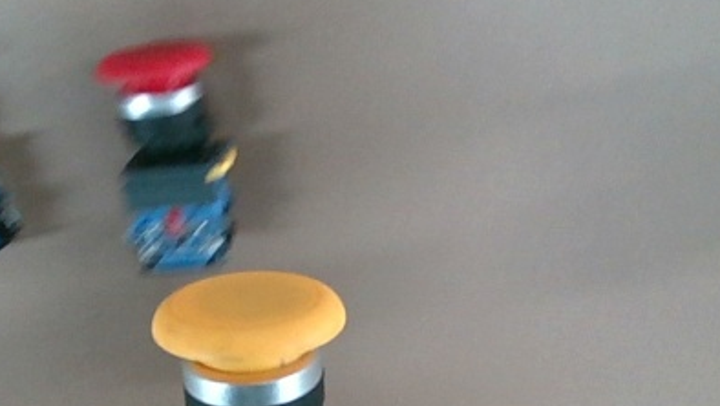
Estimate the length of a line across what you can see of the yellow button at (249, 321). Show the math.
Real size ≈ 3.9 cm
Edge pixels: (152, 329), (343, 315)
Apparent size = √((343 - 152)² + (329 - 315)²) = 192 px
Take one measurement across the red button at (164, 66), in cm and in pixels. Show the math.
Real size ≈ 3.7 cm
Edge pixels: (97, 72), (208, 63)
Apparent size = √((208 - 97)² + (72 - 63)²) = 111 px
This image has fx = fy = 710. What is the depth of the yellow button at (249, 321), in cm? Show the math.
Depth = focal length × real size / apparent size = 710 × 3.9 / 192 = 14.4 cm
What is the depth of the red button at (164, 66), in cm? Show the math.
Depth = focal length × real size / apparent size = 710 × 3.7 / 111 = 23.7 cm
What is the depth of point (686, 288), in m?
0.289
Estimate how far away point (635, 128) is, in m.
0.262
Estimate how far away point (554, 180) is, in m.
0.273
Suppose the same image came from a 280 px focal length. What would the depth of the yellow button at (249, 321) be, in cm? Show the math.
Depth = focal length × real size / apparent size = 280 × 3.9 / 192 = 5.7 cm
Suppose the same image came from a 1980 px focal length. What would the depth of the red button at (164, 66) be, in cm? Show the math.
Depth = focal length × real size / apparent size = 1980 × 3.7 / 111 = 66.0 cm
